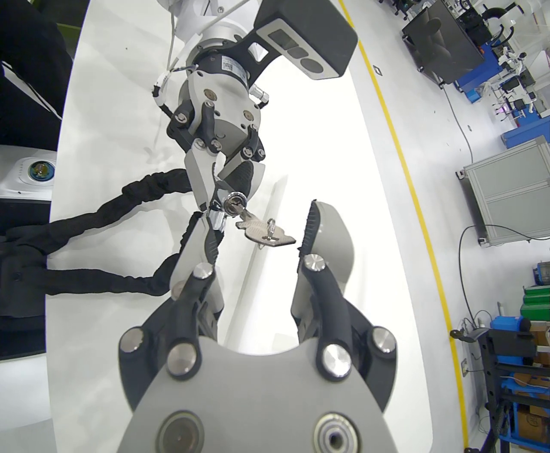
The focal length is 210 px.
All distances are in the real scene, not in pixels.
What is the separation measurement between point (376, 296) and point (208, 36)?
47.5 cm

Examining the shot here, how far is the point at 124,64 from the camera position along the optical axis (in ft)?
0.978

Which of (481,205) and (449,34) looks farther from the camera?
(449,34)

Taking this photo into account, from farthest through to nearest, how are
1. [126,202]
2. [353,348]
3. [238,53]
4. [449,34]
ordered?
[449,34] > [126,202] > [238,53] > [353,348]

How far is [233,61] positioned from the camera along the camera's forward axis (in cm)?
19.4

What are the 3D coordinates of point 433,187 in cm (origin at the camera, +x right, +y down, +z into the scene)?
(167.6, -31.3, 197.8)

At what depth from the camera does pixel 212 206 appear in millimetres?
151

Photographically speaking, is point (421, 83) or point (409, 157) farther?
point (421, 83)

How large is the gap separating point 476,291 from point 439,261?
29.58 inches

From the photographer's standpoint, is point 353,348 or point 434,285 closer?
point 353,348

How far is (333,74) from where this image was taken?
5.65 inches

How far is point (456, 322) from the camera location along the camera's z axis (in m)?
1.598

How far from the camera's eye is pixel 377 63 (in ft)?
7.142

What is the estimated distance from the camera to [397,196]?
1634mm

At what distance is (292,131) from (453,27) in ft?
12.930

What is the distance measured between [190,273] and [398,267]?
48.2 cm

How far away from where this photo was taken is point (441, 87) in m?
3.038

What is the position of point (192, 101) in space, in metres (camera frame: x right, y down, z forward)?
(-0.060, -0.094, 0.163)

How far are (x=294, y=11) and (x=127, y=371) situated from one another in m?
0.188

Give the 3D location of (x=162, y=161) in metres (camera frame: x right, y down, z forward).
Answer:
(-0.150, -0.080, 0.290)

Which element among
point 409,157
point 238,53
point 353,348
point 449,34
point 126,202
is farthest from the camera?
point 449,34

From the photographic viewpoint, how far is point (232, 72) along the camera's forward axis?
0.191m

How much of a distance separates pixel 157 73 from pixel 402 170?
2.023 m
